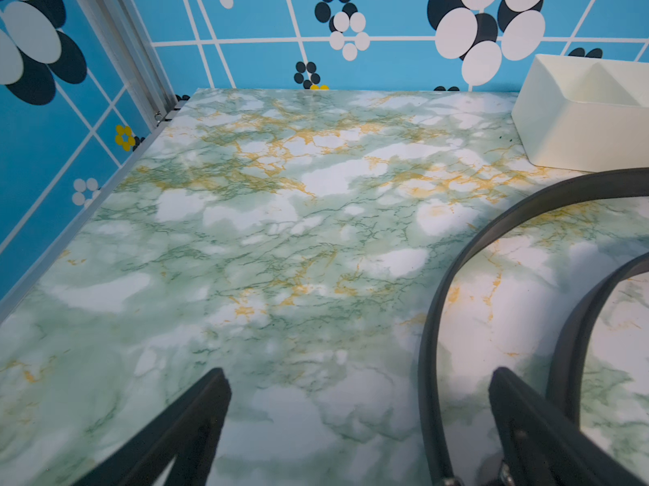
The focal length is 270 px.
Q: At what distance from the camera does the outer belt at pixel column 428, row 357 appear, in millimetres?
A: The outer belt at pixel column 428, row 357 sits about 147 millimetres away.
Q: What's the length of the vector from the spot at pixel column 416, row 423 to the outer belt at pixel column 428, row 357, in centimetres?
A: It comes to 3.6 centimetres.
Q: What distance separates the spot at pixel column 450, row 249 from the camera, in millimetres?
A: Looks like 216 millimetres.
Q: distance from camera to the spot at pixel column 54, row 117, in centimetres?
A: The spot at pixel column 54, row 117 sits about 29.5 centimetres away.
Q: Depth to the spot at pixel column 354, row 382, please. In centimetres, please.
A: 16.7 centimetres.
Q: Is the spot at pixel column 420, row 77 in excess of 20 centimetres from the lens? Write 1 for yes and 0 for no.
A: 1
